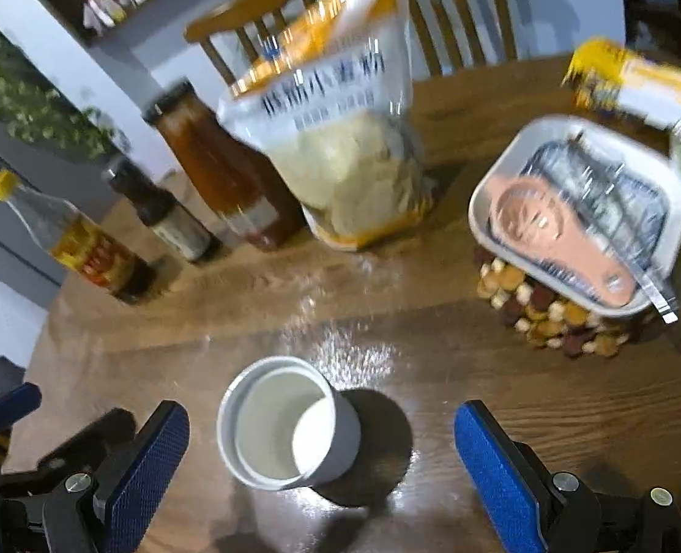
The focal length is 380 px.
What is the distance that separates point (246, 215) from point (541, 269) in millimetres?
247

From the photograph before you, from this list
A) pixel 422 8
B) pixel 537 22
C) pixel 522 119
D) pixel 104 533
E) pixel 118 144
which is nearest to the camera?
pixel 104 533

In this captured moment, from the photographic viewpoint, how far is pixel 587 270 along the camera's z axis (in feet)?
0.650

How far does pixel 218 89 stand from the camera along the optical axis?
126.7 centimetres

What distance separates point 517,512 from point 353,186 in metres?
0.238

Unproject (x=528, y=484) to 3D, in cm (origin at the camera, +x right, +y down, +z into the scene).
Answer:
(4.4, 4.7, 7.0)

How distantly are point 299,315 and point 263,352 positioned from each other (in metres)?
0.045

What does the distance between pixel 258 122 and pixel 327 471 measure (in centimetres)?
23.7

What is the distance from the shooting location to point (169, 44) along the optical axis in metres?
1.084

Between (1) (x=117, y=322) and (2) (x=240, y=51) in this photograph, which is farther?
(2) (x=240, y=51)

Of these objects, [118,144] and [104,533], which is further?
[118,144]

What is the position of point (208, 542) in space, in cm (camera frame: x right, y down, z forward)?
(-10.7, 21.7, 23.8)

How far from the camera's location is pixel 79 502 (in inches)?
2.25

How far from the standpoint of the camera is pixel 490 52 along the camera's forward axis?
3.487 feet

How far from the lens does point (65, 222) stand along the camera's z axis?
335 mm

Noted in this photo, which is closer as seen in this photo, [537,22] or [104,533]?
[104,533]

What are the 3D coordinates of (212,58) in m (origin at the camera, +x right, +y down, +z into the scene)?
(-0.382, -0.679, 0.974)

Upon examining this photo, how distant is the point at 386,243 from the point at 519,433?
190mm

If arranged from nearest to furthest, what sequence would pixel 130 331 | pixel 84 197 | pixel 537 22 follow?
pixel 130 331, pixel 537 22, pixel 84 197

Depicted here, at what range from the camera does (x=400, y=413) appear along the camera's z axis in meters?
0.244

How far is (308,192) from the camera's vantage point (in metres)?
0.280

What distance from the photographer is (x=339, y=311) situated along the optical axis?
12.17 inches

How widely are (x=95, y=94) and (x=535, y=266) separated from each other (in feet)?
4.851
